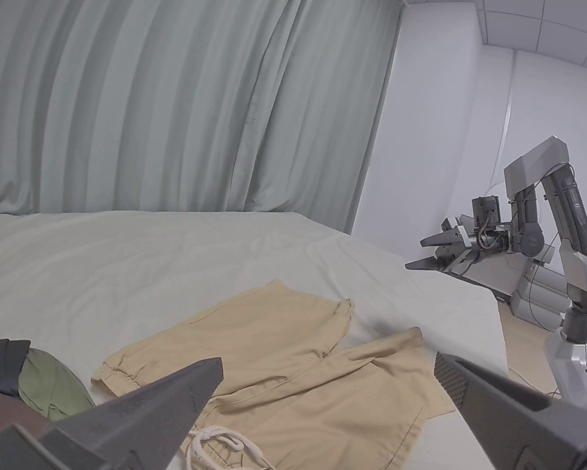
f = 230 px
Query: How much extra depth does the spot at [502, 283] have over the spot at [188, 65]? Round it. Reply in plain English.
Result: The spot at [502, 283] is farther by 1.0 m.
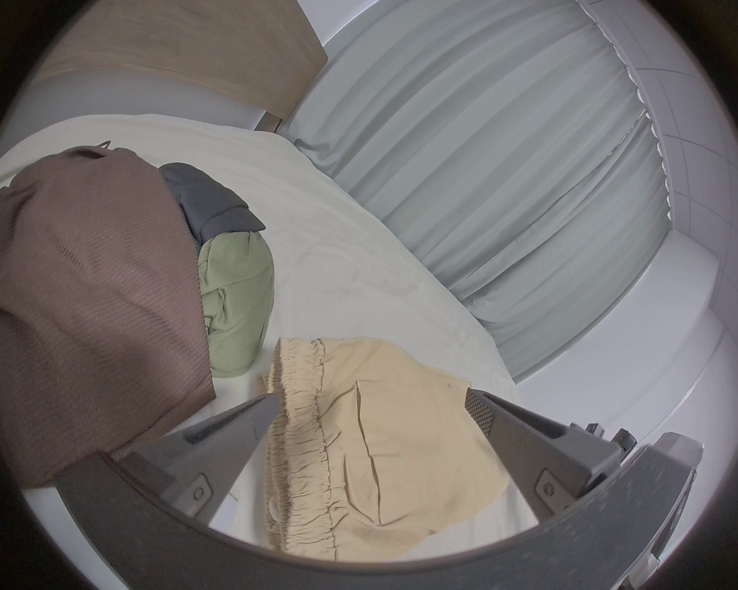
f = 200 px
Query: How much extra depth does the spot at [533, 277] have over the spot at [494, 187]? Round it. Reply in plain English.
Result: The spot at [533, 277] is farther by 0.2 m.
